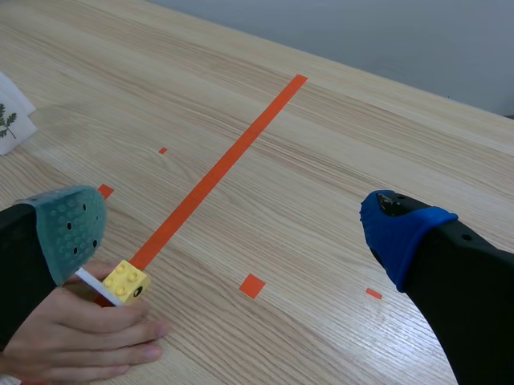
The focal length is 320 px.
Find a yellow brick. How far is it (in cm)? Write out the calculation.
Location: (127, 282)
Endpoints: (113, 270), (140, 295)
Apparent size = √((140 - 113)² + (295 - 270)²) = 37 px
True size ≈ 3.5 cm
Distance from the camera = focal length × true size / apparent size = 320 × 3.5 / 37 = 30.3 cm
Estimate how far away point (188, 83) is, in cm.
49.4
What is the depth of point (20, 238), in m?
0.080
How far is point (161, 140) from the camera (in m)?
0.426
